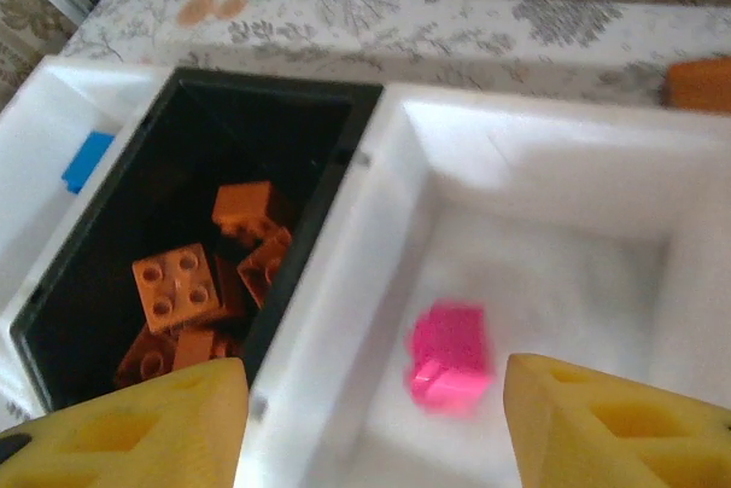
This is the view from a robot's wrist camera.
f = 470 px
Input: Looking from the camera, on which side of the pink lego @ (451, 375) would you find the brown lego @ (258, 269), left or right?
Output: left
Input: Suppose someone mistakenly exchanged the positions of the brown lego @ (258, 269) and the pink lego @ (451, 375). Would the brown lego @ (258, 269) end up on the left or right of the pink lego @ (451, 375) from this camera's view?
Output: right
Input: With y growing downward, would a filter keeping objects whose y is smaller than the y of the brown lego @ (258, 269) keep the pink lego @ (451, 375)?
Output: no
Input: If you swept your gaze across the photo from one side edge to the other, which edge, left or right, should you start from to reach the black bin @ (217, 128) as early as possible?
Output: left
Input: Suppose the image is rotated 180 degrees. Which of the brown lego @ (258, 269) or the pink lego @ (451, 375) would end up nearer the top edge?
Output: the pink lego
